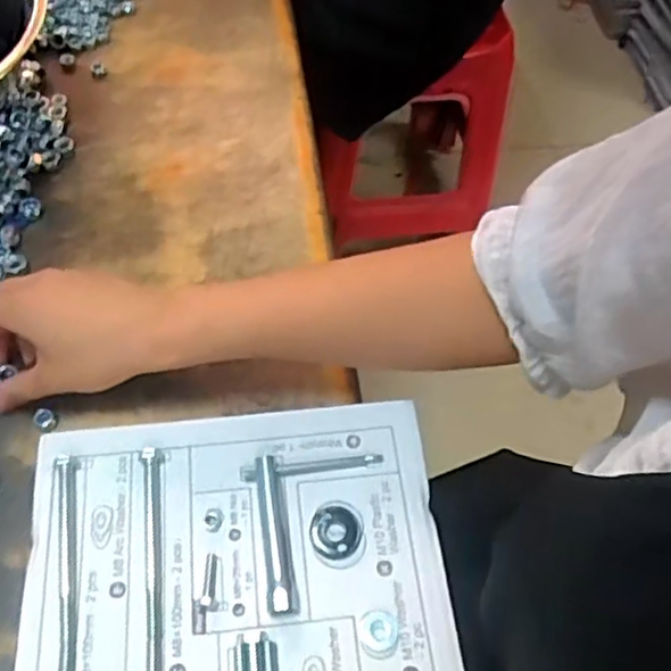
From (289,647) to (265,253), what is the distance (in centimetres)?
27.0

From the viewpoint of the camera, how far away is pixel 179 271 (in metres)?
0.534

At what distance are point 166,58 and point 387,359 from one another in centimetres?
38.5

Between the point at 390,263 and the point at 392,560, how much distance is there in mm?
173

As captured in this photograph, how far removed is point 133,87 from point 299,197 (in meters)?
0.202

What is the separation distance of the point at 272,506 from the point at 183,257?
204 millimetres

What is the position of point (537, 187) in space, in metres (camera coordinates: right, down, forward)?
(0.107, -0.080, 0.386)

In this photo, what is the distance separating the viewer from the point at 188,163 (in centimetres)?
58.6

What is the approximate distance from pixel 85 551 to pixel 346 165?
89.2 cm

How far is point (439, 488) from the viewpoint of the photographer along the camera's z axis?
61.3cm

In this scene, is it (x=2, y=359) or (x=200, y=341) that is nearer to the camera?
(x=200, y=341)

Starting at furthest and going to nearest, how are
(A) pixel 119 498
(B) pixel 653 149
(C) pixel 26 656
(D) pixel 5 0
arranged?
(D) pixel 5 0, (A) pixel 119 498, (C) pixel 26 656, (B) pixel 653 149

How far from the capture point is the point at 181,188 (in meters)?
0.571

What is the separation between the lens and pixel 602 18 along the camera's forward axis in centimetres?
191.0

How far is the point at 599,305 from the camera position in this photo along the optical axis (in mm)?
337

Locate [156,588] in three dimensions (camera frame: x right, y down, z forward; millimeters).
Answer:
(-102, 143, 418)

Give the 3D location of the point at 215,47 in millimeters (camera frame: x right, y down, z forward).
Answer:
(-114, -273, 668)

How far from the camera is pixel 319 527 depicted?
43.9cm

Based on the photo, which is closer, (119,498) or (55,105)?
(119,498)

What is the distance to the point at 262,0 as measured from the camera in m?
0.703

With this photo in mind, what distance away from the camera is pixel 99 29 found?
666 mm

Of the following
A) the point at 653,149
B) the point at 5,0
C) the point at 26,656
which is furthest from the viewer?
the point at 5,0
